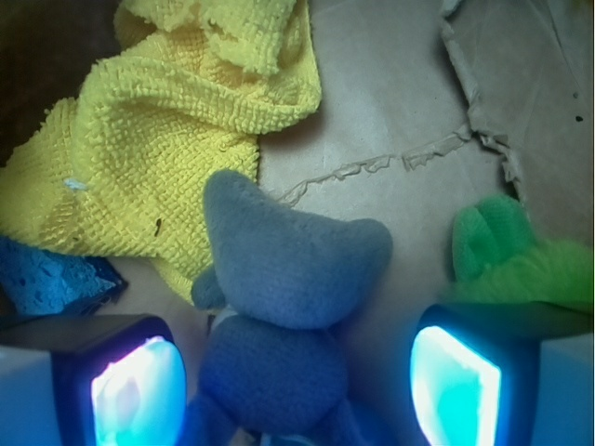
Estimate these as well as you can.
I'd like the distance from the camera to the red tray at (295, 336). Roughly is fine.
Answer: Not visible
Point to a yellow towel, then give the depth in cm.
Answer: (159, 138), 9 cm
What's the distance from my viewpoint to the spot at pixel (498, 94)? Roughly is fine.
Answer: Approx. 10 cm
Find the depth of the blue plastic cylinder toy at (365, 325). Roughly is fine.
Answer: Not in the image
